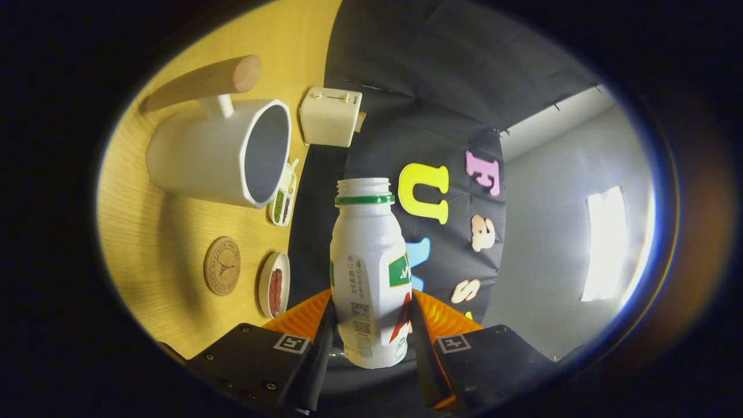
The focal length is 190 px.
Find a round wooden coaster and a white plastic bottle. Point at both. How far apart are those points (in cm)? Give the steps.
Round wooden coaster: pixel (223, 253), depth ≈ 17.9 cm
White plastic bottle: pixel (370, 265), depth ≈ 9.8 cm
Gap in the image plane ≈ 18.9 cm
Depth gap = 17.9 − 9.8 = 8.1 cm
Straight-line distance = √(gap in the image plane² + depth gap²) = √(18.9² + 8.1²) = 20.6 cm
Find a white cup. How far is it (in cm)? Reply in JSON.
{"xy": [230, 158], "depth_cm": 8.4}
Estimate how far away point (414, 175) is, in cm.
84.7
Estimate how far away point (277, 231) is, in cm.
43.7
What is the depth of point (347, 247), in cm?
10.2
